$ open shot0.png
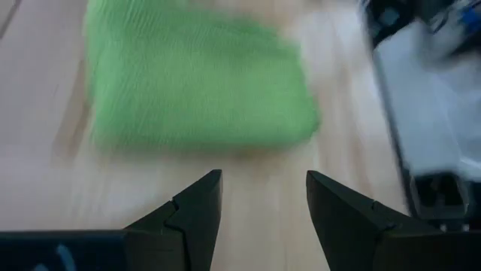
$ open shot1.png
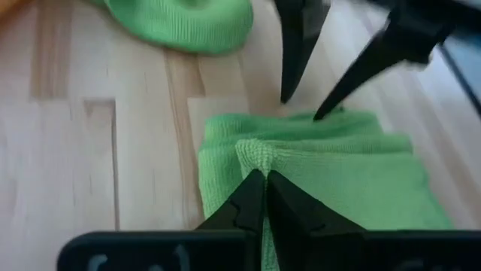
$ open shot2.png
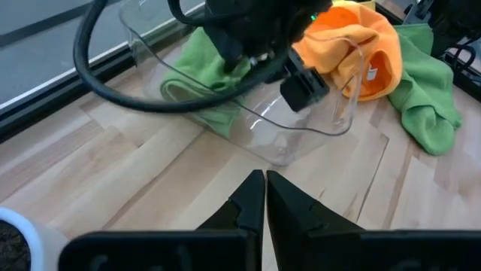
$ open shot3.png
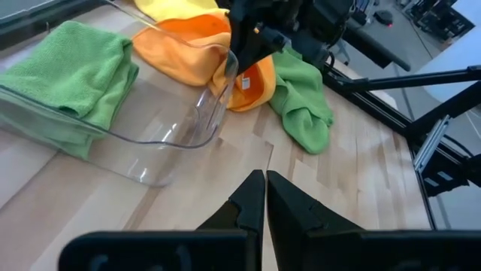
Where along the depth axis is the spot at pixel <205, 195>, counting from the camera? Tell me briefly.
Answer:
That's 0.293 metres.
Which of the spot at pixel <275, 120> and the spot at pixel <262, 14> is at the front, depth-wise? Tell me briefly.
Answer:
The nearer one is the spot at pixel <262, 14>.
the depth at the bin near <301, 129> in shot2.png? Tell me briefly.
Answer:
It's roughly 0.351 metres from the lens.
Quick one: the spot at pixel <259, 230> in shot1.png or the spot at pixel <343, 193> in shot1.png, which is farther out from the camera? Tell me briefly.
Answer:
The spot at pixel <343, 193> in shot1.png sits farther back.
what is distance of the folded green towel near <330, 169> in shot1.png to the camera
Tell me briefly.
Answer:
The depth is 0.154 metres.
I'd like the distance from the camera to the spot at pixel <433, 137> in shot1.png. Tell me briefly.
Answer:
I'd estimate 0.230 metres.
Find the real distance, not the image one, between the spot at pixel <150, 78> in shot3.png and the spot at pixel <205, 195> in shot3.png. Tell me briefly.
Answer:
Approximately 0.189 metres.
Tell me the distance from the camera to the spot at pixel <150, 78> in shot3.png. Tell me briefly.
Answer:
It's roughly 0.353 metres from the lens.
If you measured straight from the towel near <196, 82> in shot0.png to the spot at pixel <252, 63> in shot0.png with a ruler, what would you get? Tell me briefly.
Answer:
The distance is about 0.062 metres.
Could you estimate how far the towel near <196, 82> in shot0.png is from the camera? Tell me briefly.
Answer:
Approximately 0.171 metres.
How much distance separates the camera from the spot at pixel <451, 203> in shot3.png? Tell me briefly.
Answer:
2.221 metres.
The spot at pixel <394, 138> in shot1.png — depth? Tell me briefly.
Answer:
That's 0.187 metres.
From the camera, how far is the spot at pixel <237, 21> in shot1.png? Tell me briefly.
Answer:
It's 0.181 metres away.
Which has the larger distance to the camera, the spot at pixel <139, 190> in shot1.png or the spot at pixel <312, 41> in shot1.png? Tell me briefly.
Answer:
The spot at pixel <312, 41> in shot1.png is more distant.
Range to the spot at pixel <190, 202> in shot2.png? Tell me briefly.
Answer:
That's 0.262 metres.
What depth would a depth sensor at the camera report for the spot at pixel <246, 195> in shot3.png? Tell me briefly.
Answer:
That's 0.079 metres.
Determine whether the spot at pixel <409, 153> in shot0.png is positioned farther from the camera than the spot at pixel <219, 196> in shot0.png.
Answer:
Yes
